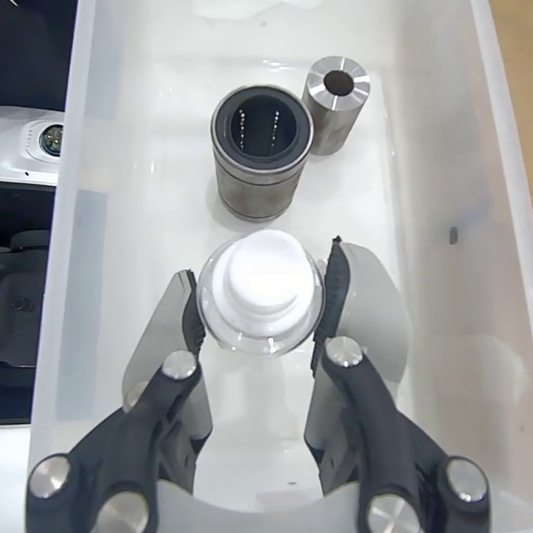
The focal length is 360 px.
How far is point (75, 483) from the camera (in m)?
0.07
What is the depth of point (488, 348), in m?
0.16
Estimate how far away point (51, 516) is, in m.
0.06
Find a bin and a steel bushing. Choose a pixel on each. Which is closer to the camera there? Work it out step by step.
Bin: pixel (506, 190), depth ≈ 15.2 cm
Steel bushing: pixel (336, 103), depth ≈ 20.4 cm
Compare the depths: 15.2 < 20.4
Answer: bin
